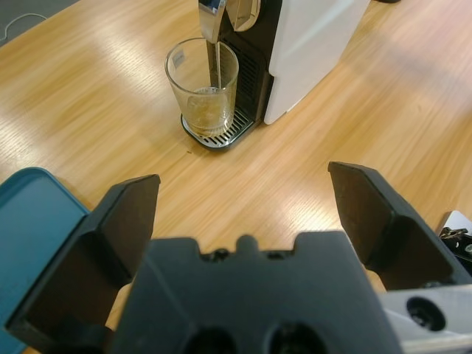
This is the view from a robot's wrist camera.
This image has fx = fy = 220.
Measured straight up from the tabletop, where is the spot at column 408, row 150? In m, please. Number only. 0.000
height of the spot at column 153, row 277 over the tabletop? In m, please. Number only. 0.228
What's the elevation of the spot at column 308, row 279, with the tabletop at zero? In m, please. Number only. 0.232
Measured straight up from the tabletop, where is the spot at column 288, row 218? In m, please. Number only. 0.000
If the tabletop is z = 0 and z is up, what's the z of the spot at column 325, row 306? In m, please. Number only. 0.235
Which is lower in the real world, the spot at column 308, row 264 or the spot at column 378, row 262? spot at column 378, row 262
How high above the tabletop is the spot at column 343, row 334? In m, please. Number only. 0.238
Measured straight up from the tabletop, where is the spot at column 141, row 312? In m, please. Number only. 0.232
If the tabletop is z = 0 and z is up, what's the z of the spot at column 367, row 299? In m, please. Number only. 0.235
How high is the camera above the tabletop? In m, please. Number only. 0.282
